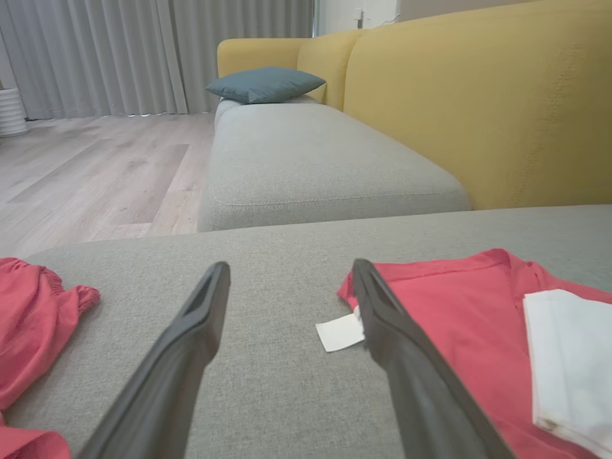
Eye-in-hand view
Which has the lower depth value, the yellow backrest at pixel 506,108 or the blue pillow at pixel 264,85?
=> The yellow backrest
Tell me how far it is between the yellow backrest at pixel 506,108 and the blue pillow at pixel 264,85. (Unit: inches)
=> Roughly 47.5 in
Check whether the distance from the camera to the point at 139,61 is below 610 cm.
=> Yes
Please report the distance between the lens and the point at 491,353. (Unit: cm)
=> Roughly 20.8 cm
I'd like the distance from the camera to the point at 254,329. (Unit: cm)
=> Roughly 24.3 cm
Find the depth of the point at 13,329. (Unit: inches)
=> Roughly 7.8 in
